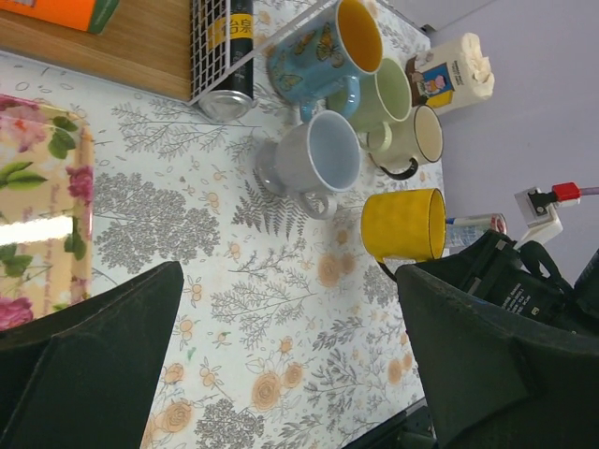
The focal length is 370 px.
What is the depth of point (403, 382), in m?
0.59
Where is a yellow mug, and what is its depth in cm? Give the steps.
Location: (402, 222)
Edge pixels: (361, 228), (445, 224)
Span in pixels = √((445 − 361)² + (228 − 224)²) = 84 px
True span ≈ 10.4 cm
Depth = focal length × true span ÷ span in pixels = 370 × 10.4 ÷ 84 = 45.8 cm
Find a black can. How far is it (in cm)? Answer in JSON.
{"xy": [229, 100], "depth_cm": 35.5}
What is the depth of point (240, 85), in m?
0.35
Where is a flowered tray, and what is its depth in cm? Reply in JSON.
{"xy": [47, 147], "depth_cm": 28.6}
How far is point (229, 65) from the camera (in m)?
0.32
